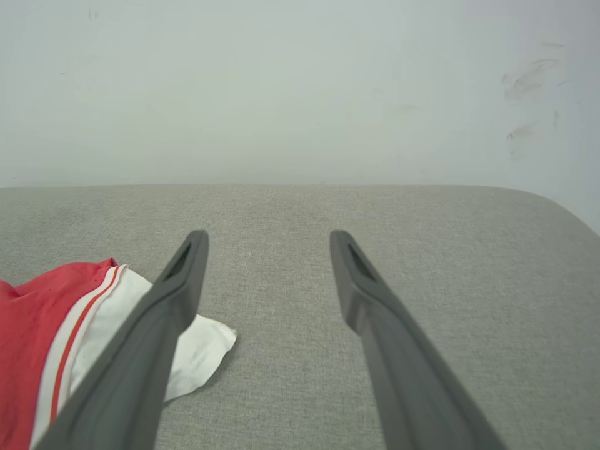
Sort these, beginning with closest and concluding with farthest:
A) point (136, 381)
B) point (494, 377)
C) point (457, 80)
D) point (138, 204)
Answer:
point (136, 381) → point (494, 377) → point (138, 204) → point (457, 80)

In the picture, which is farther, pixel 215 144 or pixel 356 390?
pixel 215 144

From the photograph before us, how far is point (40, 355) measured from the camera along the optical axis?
17.4 cm

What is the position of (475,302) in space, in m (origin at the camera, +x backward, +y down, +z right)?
(-0.287, 0.069, 0.155)

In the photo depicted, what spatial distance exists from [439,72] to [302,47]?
23.4 cm

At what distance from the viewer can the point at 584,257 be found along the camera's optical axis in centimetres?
34.9

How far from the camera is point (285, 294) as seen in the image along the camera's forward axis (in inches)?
11.20

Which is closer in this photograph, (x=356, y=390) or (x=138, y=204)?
(x=356, y=390)

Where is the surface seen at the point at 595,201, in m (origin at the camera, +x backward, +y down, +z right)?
(-0.665, -0.048, 0.604)

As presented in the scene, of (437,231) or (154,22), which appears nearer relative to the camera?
(437,231)

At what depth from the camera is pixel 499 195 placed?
0.463 metres

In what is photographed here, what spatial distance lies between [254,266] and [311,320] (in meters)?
0.085

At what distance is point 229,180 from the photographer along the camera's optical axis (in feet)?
2.138

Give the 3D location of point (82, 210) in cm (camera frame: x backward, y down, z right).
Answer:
(-40.7, -2.1, -31.5)

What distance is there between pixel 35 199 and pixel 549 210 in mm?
761

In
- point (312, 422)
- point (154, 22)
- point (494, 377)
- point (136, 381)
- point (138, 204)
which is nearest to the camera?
point (136, 381)

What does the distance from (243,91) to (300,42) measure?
0.127m

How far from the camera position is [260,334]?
0.251 metres

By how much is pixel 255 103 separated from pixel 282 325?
0.439m

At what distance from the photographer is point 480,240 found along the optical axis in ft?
1.180

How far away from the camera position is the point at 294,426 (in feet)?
0.662

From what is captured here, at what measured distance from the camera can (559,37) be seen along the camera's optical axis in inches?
19.69

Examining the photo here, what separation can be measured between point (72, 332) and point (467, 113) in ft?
2.128
